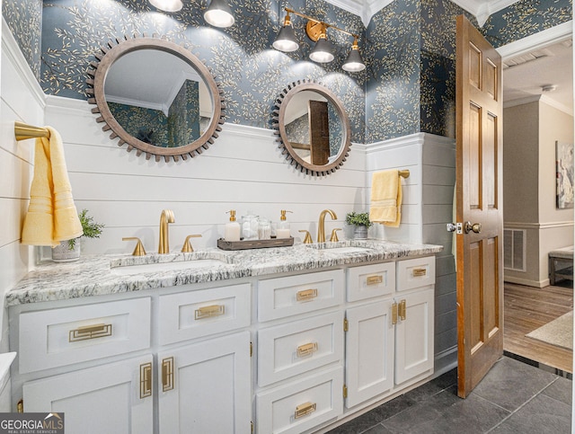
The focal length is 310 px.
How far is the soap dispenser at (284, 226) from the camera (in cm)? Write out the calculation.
Endpoints: (284, 209), (283, 239)
Actual size ≈ 19.3 cm
Size in the image = sqrt((284 - 283)^2 + (239 - 209)^2) = 30 px
Distance = focal length * actual size / size in the image = 310 * 19.3 / 30 = 199.4 cm
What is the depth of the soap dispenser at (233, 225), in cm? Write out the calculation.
Endpoints: (232, 209), (232, 241)
Actual size ≈ 18.8 cm
Size in the image = 241 - 209 = 32 px
Distance = focal length * actual size / size in the image = 310 * 18.8 / 32 = 182.1 cm
